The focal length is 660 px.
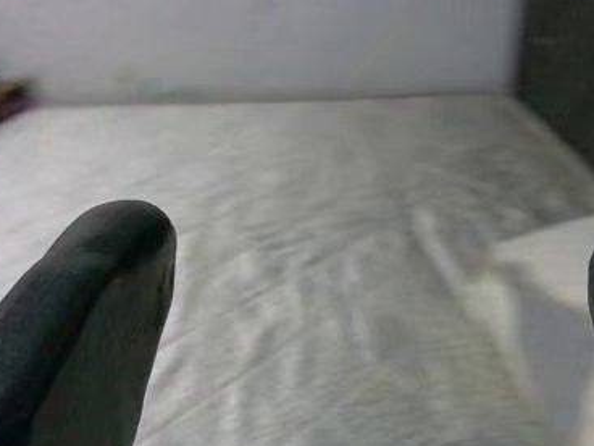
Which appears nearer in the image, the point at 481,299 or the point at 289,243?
the point at 481,299

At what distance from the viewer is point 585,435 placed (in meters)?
0.492

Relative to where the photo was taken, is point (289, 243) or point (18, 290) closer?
point (18, 290)

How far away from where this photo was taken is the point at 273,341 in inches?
29.37

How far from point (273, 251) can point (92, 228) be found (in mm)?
819

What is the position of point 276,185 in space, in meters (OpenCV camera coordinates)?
(-0.034, -0.063, 1.081)

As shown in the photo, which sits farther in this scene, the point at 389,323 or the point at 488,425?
the point at 389,323

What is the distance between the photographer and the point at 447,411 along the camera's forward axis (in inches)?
25.33

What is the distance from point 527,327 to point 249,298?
1.117ft

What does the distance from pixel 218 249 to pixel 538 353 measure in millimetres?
466

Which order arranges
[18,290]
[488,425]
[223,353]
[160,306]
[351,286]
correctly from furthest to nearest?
[351,286] > [223,353] > [488,425] > [160,306] > [18,290]

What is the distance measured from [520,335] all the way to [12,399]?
629 mm

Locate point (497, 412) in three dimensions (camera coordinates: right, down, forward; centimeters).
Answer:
(19.7, 18.6, 63.9)

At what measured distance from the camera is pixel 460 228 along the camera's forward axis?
3.092ft

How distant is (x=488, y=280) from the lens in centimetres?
72.7

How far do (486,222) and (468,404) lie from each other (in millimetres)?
369

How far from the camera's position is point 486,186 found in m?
1.050

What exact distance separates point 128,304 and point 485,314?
27.81 inches

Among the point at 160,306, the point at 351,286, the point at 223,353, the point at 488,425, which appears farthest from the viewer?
the point at 351,286

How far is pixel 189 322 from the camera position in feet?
2.563

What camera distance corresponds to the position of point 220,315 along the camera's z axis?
78.8 centimetres

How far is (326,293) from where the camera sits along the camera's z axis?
81.9cm

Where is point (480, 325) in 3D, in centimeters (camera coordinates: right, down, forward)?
(21.2, 11.9, 75.6)
